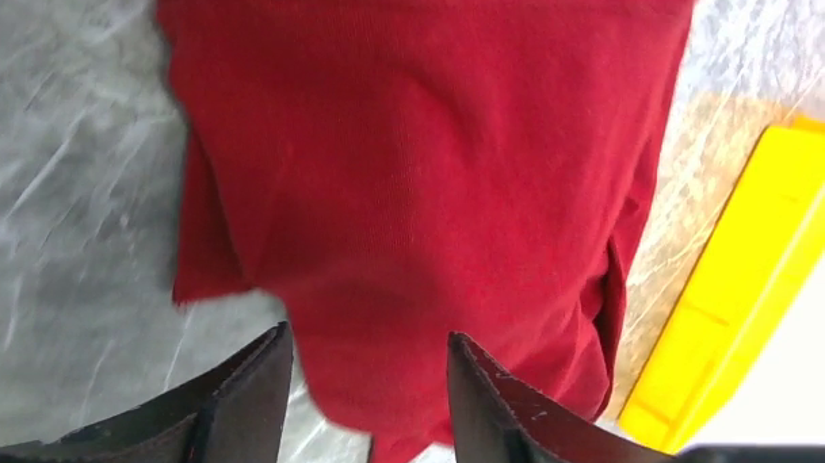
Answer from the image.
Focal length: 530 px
my fingertips and the red cloth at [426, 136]: how far apart? Answer: 5.8 cm.
